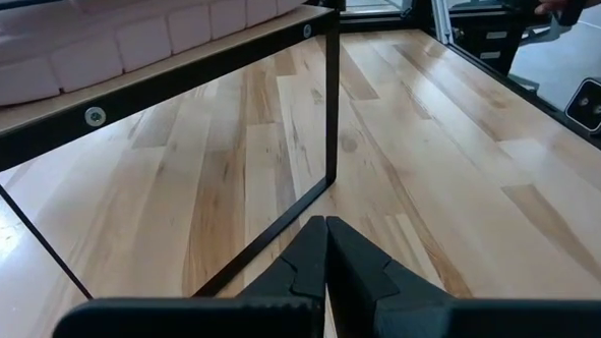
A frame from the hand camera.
Measured from the camera, the closer of point (0,228) and point (471,93) is point (0,228).
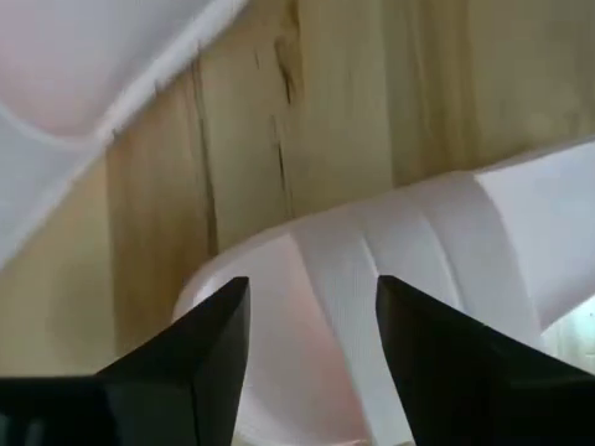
Measured from the camera, the closer of point (130,196) and point (408,112) is point (130,196).
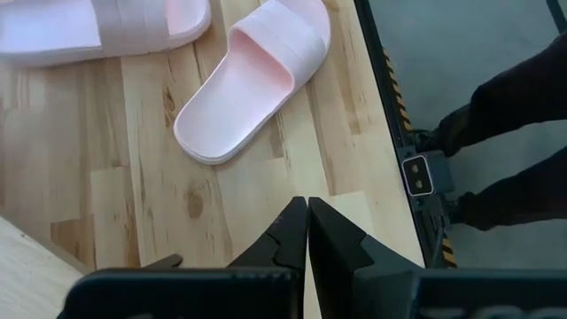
Measured from the camera, the closer of point (26,278) and point (51,103) is point (26,278).
